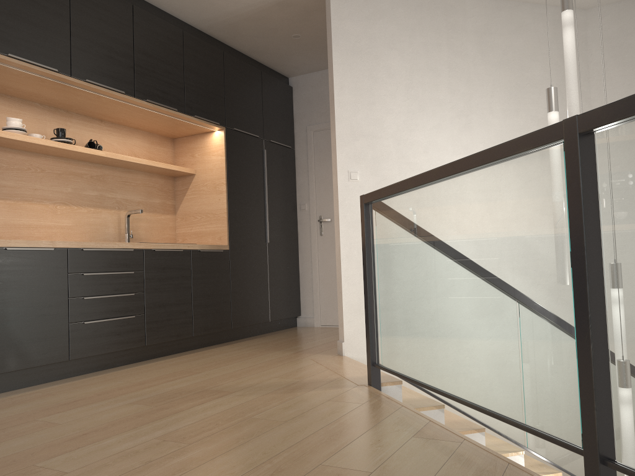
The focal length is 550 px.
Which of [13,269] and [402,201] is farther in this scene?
[13,269]

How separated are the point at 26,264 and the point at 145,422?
1.40m

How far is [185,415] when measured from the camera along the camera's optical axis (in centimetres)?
242

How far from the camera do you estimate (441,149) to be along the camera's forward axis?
4.15m

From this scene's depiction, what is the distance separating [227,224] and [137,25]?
5.69ft

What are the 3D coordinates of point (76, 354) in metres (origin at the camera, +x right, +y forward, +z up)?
(-1.50, 3.42, -0.73)

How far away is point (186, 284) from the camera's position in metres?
4.32

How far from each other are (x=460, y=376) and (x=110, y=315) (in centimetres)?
250

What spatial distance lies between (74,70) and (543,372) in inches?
129

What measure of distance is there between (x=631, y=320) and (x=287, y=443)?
1216 mm

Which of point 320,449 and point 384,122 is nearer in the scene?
point 320,449

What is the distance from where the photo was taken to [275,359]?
382cm

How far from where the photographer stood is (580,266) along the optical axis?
1.43m

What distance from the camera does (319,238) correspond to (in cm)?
577

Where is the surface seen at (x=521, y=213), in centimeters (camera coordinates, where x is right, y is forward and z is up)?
(63, 169, 8)

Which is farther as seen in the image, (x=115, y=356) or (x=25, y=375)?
(x=115, y=356)

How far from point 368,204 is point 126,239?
2404mm

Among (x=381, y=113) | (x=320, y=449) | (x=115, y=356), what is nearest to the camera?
(x=320, y=449)

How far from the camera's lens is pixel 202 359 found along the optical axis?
392 centimetres

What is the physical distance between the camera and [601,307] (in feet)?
4.65

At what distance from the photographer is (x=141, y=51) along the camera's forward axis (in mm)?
4045

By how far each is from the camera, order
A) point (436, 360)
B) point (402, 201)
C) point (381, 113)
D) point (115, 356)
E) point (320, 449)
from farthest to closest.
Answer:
point (381, 113), point (115, 356), point (402, 201), point (436, 360), point (320, 449)

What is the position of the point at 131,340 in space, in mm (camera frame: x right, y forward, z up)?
(-1286, 3808, -711)
